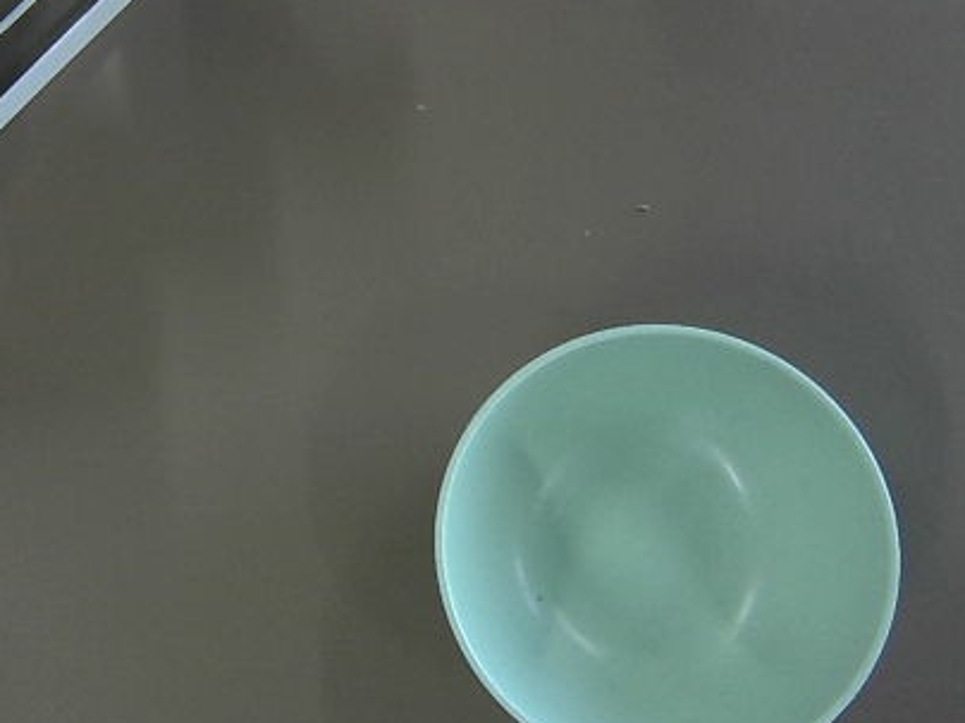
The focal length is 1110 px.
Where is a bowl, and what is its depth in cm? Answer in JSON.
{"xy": [667, 545], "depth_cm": 38.1}
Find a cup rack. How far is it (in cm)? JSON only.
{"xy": [10, 110], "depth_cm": 43.8}
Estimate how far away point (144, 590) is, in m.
0.407
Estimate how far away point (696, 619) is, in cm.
37.6
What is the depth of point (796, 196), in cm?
39.6
